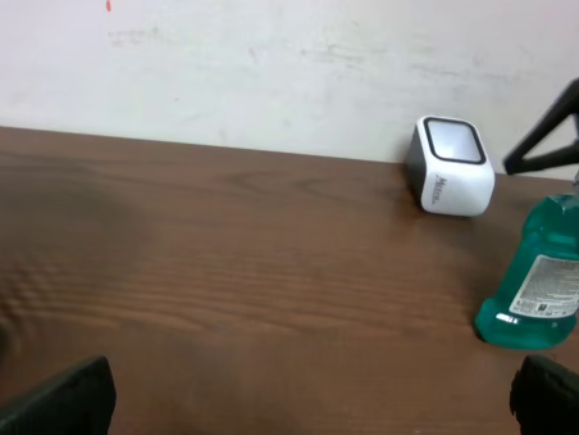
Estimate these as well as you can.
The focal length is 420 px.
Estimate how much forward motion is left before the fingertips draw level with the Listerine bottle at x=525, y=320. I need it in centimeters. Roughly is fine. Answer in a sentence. The approach depth from the fingertips to the Listerine bottle at x=525, y=320 is about 19 centimeters.
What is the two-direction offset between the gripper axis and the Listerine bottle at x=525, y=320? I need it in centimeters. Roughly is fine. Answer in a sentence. Aligning the claw with the Listerine bottle at x=525, y=320 in the end effector's frame takes 17 centimeters to the right and 13 centimeters down.
